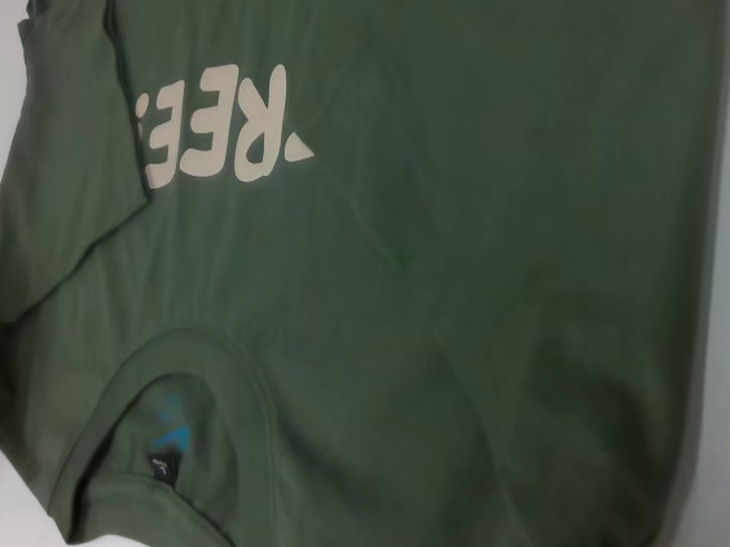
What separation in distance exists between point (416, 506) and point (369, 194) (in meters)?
0.112

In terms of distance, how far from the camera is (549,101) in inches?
9.48

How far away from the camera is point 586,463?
0.213 metres

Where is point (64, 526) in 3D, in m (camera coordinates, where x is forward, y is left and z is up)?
(0.410, 0.154, -0.130)

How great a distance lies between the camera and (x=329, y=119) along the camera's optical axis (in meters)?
0.313

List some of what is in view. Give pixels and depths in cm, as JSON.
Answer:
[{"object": "label", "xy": [162, 464], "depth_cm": 35.9}, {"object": "collar", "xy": [175, 384], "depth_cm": 36.3}, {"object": "letters", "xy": [219, 126], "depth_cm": 37.0}]

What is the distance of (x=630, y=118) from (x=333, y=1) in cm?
15.0

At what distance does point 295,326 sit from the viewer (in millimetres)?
309

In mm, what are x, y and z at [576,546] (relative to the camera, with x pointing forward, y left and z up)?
(213, -57, -74)

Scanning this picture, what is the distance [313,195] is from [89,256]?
18.8 centimetres

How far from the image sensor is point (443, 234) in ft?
0.862

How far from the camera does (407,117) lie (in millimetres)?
282

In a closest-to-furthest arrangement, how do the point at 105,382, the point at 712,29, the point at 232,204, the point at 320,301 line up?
1. the point at 712,29
2. the point at 320,301
3. the point at 232,204
4. the point at 105,382

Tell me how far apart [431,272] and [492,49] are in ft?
0.250

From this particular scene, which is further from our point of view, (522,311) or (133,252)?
(133,252)

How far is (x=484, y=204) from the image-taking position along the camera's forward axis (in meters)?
0.252

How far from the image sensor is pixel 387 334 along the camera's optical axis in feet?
0.896

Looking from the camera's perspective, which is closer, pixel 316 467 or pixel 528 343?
pixel 528 343
